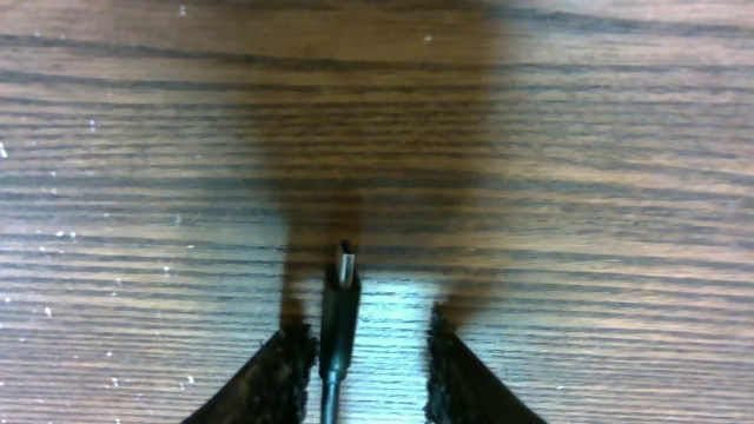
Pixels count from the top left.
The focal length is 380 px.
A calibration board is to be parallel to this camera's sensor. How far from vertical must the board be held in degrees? 63
